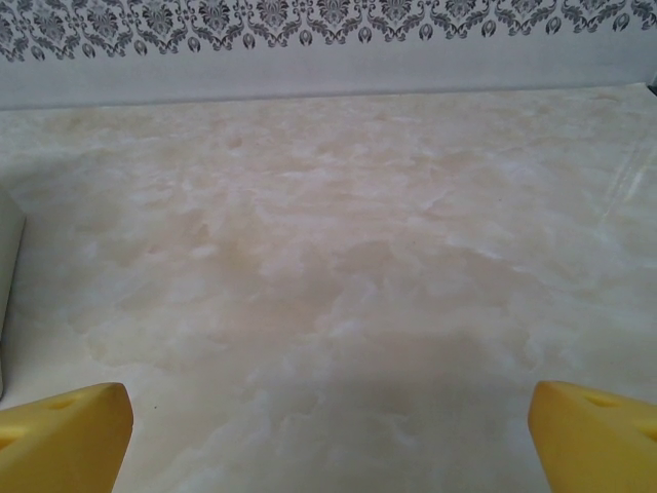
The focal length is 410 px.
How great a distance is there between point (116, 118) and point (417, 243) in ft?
1.10

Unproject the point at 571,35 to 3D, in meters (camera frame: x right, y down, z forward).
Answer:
(0.235, -0.209, 0.387)

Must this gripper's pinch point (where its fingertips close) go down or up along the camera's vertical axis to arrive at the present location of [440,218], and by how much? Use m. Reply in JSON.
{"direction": "up", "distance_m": 0.057}

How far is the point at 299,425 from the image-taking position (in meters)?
0.18

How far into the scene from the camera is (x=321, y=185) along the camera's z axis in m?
0.30

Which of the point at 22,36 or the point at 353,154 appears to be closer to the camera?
the point at 353,154

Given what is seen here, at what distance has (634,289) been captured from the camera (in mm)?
215

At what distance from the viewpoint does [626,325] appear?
0.656 ft

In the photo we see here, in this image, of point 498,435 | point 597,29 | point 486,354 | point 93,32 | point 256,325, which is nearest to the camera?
point 498,435

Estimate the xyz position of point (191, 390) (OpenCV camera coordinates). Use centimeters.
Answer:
(-6.6, 6.7, 19.3)

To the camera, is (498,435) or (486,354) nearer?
(498,435)

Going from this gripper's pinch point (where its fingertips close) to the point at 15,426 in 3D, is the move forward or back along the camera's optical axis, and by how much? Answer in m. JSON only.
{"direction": "back", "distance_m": 0.023}

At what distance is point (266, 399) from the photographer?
0.19m

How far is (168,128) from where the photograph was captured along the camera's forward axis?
381mm

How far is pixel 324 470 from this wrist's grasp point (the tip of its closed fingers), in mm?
90

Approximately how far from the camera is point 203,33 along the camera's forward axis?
411 millimetres

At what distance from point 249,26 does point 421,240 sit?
301mm

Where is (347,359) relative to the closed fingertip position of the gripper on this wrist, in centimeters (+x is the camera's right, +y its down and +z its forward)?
(0.9, 1.8, 10.6)

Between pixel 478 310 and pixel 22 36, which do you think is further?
pixel 22 36

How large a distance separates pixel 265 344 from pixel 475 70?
14.35 inches

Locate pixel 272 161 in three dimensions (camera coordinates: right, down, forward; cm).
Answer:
(-4.6, -7.2, 32.8)

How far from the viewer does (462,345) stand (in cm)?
19.9

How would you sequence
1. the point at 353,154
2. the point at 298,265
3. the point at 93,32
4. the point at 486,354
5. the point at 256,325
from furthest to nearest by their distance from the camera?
the point at 93,32 → the point at 353,154 → the point at 298,265 → the point at 256,325 → the point at 486,354

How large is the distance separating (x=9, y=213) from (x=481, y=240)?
320 millimetres

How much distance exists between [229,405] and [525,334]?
0.486ft

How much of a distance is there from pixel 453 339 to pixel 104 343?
0.18m

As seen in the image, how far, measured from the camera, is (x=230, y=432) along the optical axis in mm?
178
